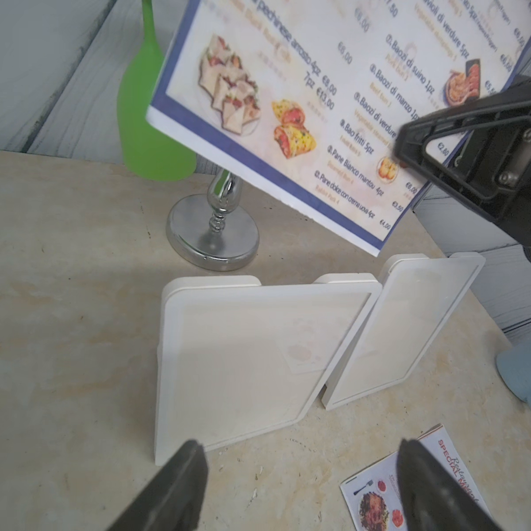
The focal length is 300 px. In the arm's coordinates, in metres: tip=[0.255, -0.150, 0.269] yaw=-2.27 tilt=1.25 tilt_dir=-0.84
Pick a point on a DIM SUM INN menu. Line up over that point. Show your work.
DIM SUM INN menu: at (293, 83)
Where the gripper would land: (181, 529)
Offset right in the picture ≈ -0.027 m (measured parallel to the ground, though from here the point appears right of the landing spot)
Offset up in the picture ≈ 0.107 m
Picture right, in the arm's axes = (cos(yaw), sin(yaw)) = (cos(-2.27), sin(-2.27)) = (-0.644, -0.765)
Picture up, in the arm's axes = (-sin(yaw), cos(yaw)) = (0.765, -0.644)
Move = offset right · picture right + offset up · picture up = -0.027 · (-0.644, -0.765) + 0.107 · (0.765, -0.644) = (0.099, -0.048) m
Target = tip + move = (0.255, -0.150) + (0.099, -0.048) = (0.354, -0.198) m
Length of the move = √(0.099² + (-0.048)²) = 0.110 m
Lined up before moving (within 0.02 m)? 0.110 ≥ 0.02, so no
